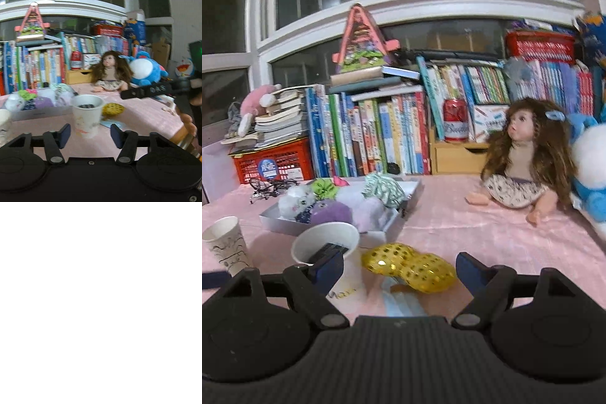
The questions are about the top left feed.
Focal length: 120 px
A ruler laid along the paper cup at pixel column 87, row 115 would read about 10.3 centimeters.
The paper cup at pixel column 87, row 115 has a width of 6.6 centimeters.
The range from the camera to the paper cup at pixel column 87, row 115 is 24.2 centimeters.
